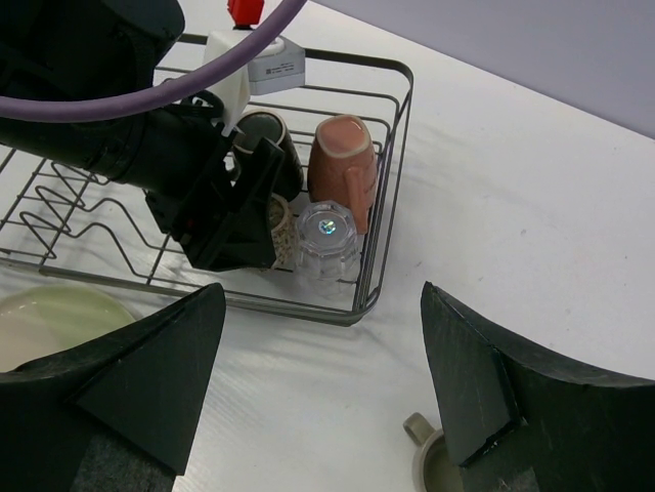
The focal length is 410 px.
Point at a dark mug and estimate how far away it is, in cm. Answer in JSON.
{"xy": [260, 123], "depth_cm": 35.5}
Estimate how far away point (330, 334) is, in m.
0.375
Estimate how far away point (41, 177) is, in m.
0.449
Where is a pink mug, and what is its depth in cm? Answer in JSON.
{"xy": [342, 173], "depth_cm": 34.0}
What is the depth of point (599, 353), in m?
0.366
